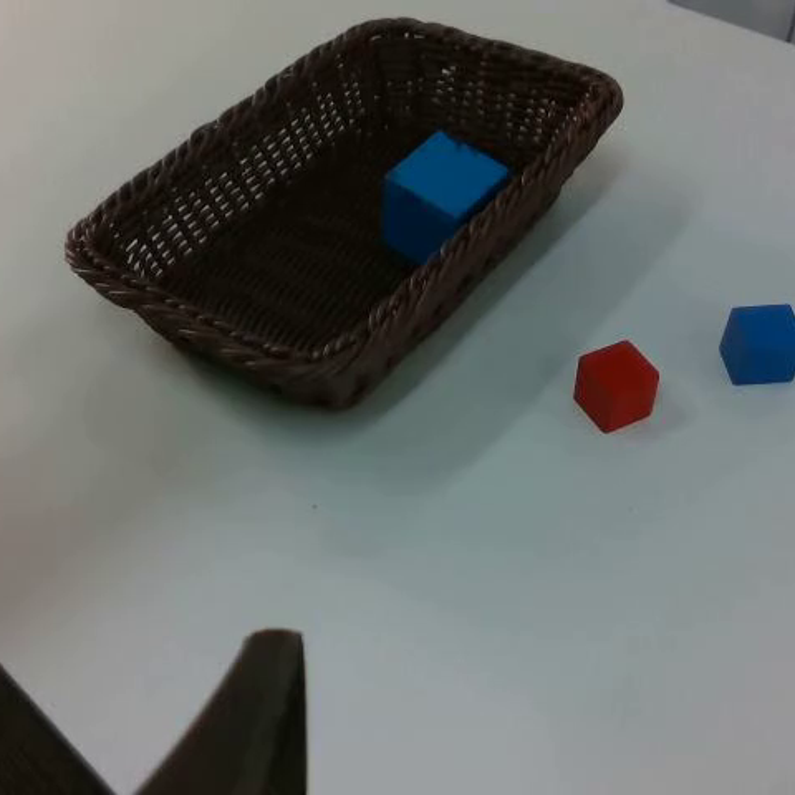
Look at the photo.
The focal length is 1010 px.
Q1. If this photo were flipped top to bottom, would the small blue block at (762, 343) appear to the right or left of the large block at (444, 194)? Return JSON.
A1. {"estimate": "right"}

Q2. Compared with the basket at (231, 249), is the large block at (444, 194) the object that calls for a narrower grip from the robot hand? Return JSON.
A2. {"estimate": "yes"}

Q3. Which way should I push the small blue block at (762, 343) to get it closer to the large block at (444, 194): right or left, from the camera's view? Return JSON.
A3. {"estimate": "left"}

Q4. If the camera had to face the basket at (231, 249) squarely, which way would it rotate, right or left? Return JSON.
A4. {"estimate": "left"}

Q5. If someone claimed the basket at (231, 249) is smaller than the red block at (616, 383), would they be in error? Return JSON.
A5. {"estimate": "yes"}

